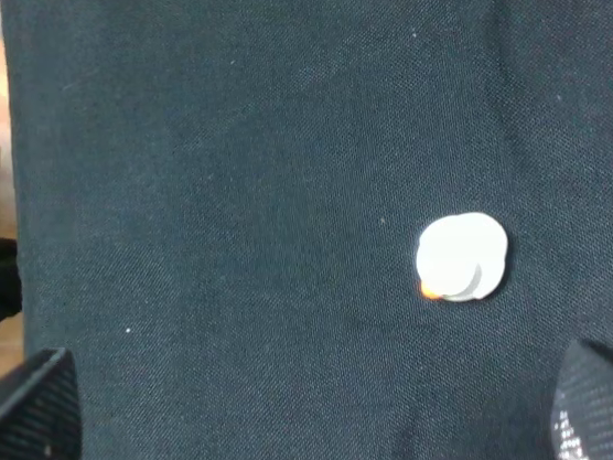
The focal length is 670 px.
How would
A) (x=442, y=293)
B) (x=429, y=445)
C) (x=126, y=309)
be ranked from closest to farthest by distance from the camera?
(x=442, y=293) → (x=429, y=445) → (x=126, y=309)

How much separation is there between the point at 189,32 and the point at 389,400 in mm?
252

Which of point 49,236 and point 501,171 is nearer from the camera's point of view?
point 501,171

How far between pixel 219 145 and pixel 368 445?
19.6cm

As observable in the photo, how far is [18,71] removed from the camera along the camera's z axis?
0.434 m

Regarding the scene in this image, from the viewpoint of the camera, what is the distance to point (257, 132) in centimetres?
40.4

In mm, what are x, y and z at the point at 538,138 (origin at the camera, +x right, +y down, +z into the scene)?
(128, -51, 376)

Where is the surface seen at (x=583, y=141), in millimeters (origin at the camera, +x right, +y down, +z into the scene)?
(151, -48, 372)

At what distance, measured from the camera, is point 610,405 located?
0.329 feet

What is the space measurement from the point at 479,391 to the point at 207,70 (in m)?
0.246

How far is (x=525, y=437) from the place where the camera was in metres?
0.372

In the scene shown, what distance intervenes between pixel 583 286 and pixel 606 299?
0.013 meters

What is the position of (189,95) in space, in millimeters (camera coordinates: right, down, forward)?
(-73, -83, 413)

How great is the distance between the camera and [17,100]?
43.4 centimetres

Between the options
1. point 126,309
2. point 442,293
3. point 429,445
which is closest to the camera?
point 442,293

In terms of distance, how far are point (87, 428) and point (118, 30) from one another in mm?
249

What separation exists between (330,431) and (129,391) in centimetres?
12.5

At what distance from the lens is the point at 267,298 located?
399 mm

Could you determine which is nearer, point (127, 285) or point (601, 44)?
point (601, 44)

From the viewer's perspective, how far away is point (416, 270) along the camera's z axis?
1.264ft

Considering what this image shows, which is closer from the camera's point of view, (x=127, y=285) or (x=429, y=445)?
(x=429, y=445)

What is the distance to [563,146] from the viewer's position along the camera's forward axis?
1.226ft

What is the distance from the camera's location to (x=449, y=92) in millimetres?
386
